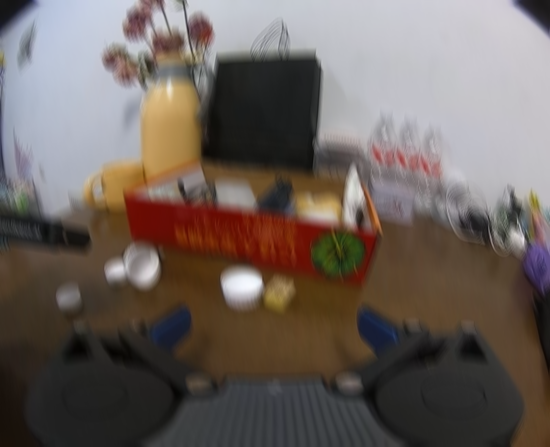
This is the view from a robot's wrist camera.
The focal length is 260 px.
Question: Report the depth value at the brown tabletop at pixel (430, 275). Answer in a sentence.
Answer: In camera coordinates, the brown tabletop at pixel (430, 275) has a depth of 31.6 cm.

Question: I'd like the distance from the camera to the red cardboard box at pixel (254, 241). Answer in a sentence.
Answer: Looking through the camera, the red cardboard box at pixel (254, 241) is about 28.6 cm away.

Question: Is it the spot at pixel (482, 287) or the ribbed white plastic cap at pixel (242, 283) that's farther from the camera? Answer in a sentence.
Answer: Comparing the spot at pixel (482, 287) with the ribbed white plastic cap at pixel (242, 283), the object at greater depth is the spot at pixel (482, 287).

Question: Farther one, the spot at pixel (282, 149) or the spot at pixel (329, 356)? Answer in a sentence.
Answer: Depth comparison of the spot at pixel (282, 149) and the spot at pixel (329, 356): the farther is the spot at pixel (282, 149).

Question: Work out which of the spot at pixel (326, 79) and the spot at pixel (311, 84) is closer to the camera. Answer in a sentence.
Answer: Looking at the spot at pixel (326, 79) and the spot at pixel (311, 84), the camera sits closer to the spot at pixel (311, 84).

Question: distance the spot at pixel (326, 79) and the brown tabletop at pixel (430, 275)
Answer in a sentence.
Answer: The segment joining the spot at pixel (326, 79) and the brown tabletop at pixel (430, 275) has a length of 51.9 cm.

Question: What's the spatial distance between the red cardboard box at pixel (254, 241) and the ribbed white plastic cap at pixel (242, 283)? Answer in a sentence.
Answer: Between the red cardboard box at pixel (254, 241) and the ribbed white plastic cap at pixel (242, 283), the distance is 5.7 cm.

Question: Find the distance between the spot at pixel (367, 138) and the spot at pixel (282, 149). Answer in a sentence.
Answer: A straight line from the spot at pixel (367, 138) to the spot at pixel (282, 149) would be 22.7 cm long.

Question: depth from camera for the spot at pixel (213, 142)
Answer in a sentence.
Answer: Judging by eye, the spot at pixel (213, 142) is 57.8 cm from the camera.

